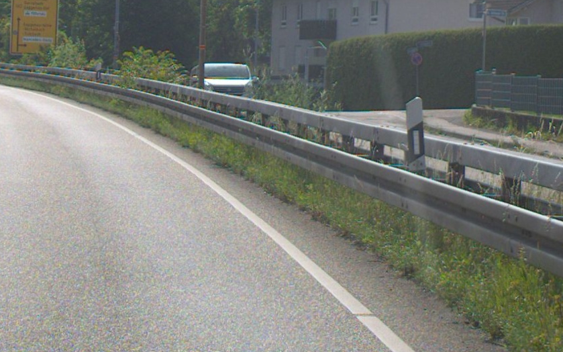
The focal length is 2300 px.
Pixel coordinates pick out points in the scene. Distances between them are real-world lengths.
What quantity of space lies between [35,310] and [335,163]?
30.7ft

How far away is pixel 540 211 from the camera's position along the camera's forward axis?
15043 mm

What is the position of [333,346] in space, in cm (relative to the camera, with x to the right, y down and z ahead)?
(28, 90, 1234)

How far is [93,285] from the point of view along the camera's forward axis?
1547 centimetres

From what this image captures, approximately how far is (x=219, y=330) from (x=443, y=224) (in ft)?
14.1

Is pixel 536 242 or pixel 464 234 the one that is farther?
pixel 464 234

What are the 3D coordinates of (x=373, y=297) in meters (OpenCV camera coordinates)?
(0.59, 0.78, 14.89)

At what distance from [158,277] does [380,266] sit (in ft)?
6.23

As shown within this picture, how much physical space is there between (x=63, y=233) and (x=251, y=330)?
6693mm

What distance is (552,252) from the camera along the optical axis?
13050 millimetres

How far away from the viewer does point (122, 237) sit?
1935 centimetres

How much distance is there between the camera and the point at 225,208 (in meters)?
23.3

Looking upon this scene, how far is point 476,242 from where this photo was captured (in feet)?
53.4

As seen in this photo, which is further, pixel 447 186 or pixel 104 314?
pixel 447 186

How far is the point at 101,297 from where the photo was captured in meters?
14.6

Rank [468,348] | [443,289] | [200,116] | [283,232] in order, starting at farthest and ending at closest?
[200,116], [283,232], [443,289], [468,348]

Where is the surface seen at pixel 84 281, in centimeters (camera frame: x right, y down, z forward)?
(-134, 72, 1563)

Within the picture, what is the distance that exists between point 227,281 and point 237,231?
4342mm

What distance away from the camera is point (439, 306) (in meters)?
14.5

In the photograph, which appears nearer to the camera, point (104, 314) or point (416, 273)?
point (104, 314)

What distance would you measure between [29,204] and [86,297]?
8.91 m

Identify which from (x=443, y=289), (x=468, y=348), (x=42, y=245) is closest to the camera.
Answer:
(x=468, y=348)

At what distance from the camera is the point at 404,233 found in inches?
724
